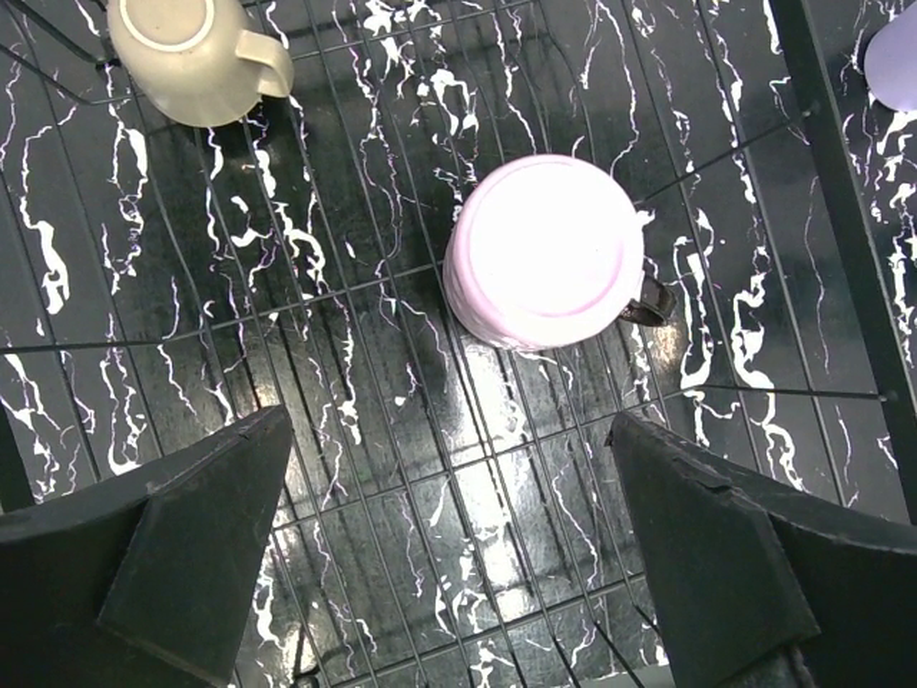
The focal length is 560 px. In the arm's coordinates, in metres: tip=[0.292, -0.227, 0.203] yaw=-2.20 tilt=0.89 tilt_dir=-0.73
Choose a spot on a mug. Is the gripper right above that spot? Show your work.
Mug: at (192, 53)
Spot straight below the gripper: (415, 385)
Offset right in the image ≈ -0.108 m
Offset up in the image ≈ 0.154 m
Image right, in the arm's axes = (cos(yaw), sin(yaw)) = (cos(-2.20), sin(-2.20)) = (-0.589, -0.808)
Image up, in the arm's axes = (-sin(yaw), cos(yaw)) = (0.808, -0.589)
Move = offset right × image right + offset up × image up = -0.108 × (-0.589, -0.808) + 0.154 × (0.808, -0.589) = (0.188, -0.003) m
Target = tip + move = (0.292, -0.227) + (0.188, -0.003) = (0.480, -0.230) m
Distance to move = √(0.188² + (-0.003)²) = 0.188 m
Lined up (within 0.02 m)? 0.188 ≥ 0.02, so no
